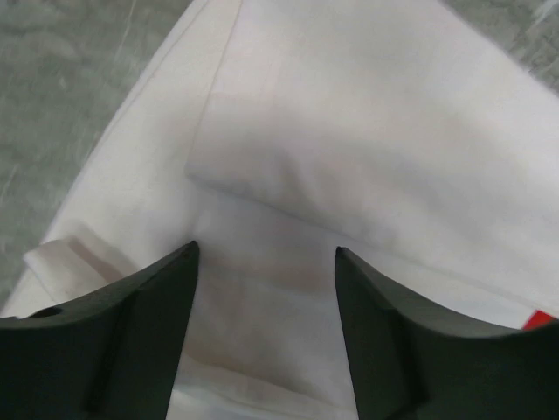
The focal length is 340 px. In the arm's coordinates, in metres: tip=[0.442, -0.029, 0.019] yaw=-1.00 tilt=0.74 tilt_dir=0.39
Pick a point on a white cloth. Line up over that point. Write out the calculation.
White cloth: at (265, 358)
Where the gripper would land: (262, 248)
Gap right in the image ≈ 0.001 m
Gap up in the image ≈ -0.054 m
Image right, in the arm's axes = (cos(yaw), sin(yaw)) = (cos(-1.00), sin(-1.00)) = (0.540, -0.841)
Image up, in the arm's axes = (-sin(yaw), cos(yaw)) = (0.841, 0.540)
Move = gap right × image right + gap up × image up = 0.001 × (0.540, -0.841) + (-0.054) × (0.841, 0.540) = (-0.045, -0.030) m
Target = tip + move = (0.442, -0.029) + (-0.045, -0.030) = (0.397, -0.059) m
Length of the move = √((-0.045)² + (-0.030)²) = 0.054 m
Lined up already (within 0.02 m)? 0.054 ≥ 0.02, so no
